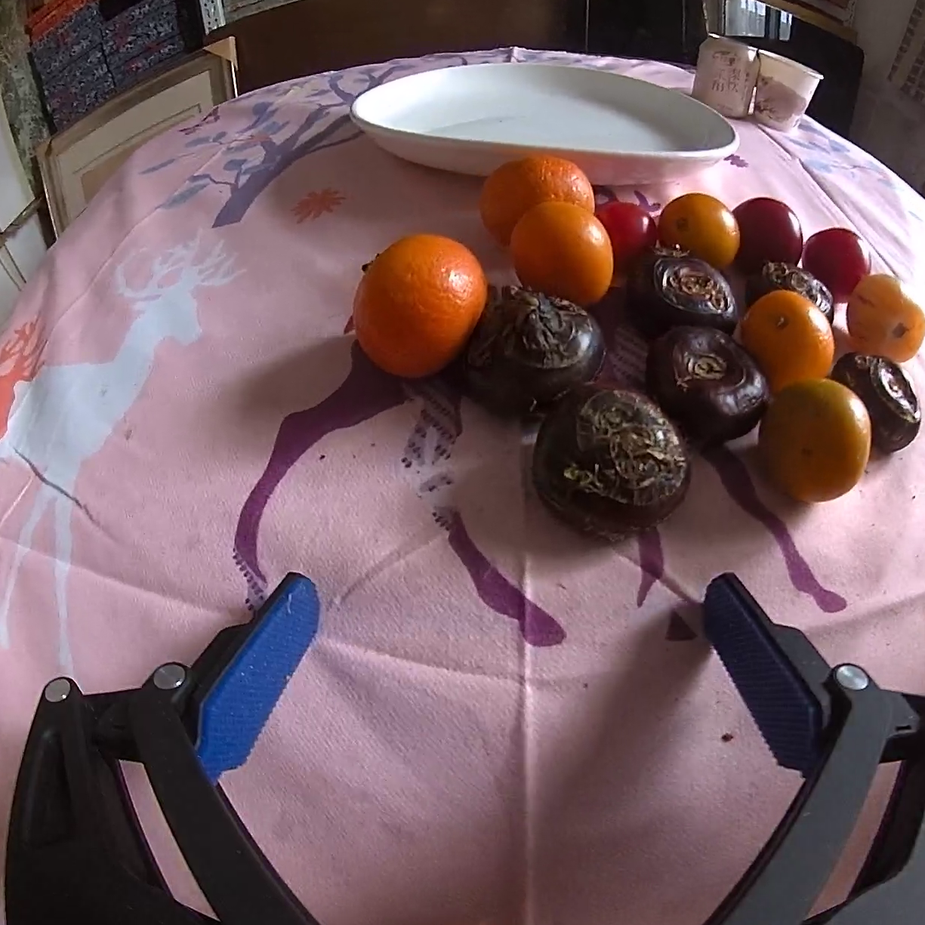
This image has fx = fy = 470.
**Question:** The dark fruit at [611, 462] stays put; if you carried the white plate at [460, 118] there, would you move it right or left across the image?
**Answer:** Right

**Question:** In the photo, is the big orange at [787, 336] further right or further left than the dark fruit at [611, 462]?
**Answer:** Right

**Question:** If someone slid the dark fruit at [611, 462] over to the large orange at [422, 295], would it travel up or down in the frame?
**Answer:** Up

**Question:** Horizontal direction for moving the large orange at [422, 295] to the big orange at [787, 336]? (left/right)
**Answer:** Right

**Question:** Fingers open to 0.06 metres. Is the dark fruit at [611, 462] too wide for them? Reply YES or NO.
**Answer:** NO

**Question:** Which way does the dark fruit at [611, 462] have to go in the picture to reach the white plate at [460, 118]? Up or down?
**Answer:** Up

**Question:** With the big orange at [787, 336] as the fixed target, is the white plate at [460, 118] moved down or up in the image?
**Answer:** Down

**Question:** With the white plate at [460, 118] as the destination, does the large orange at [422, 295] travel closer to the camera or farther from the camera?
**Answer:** Farther

